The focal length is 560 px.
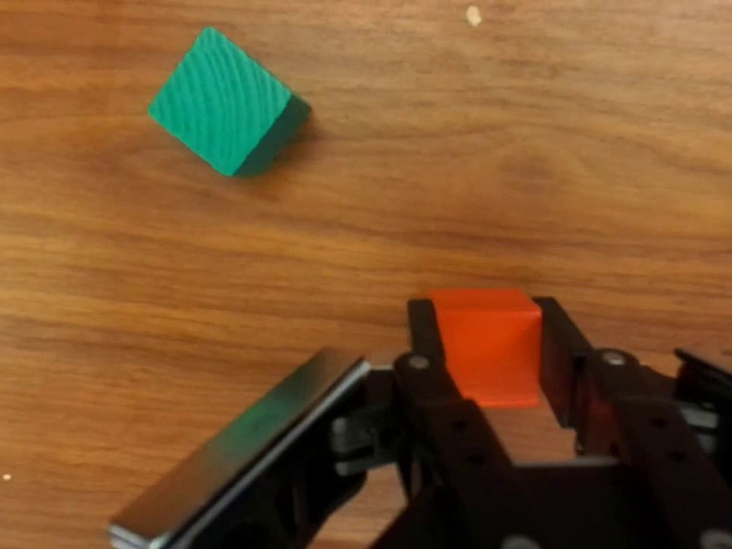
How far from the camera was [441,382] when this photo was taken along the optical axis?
116mm

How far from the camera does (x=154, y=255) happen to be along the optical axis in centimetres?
19.4

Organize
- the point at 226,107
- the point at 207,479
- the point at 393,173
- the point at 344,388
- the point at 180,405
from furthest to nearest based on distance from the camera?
1. the point at 180,405
2. the point at 393,173
3. the point at 226,107
4. the point at 344,388
5. the point at 207,479

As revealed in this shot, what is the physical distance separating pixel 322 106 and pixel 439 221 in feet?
0.172

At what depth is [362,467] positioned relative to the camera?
0.121m

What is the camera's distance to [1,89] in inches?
7.44

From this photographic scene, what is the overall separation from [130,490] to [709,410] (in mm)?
195

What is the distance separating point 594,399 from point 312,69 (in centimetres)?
12.7

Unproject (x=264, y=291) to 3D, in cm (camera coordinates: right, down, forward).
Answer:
(-3.5, 0.6, 19.3)

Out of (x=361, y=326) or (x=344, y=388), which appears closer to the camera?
(x=344, y=388)

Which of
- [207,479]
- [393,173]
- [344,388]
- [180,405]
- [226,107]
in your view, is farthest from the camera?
[180,405]

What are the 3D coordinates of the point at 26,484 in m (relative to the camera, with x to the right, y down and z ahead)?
(-0.127, 0.079, 0.217)

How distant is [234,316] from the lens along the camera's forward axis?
0.196 meters

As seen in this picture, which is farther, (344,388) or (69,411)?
(69,411)

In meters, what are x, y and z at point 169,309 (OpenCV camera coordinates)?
(-0.068, 0.012, 0.198)

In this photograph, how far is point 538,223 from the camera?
0.179 metres

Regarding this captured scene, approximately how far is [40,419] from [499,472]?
19.0cm

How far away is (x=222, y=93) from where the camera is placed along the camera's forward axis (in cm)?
15.2

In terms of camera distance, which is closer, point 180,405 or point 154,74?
point 154,74

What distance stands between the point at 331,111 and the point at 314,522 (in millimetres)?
122

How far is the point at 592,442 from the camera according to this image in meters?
0.117

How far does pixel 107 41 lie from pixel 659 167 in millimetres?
179

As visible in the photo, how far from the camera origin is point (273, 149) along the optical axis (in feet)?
0.570
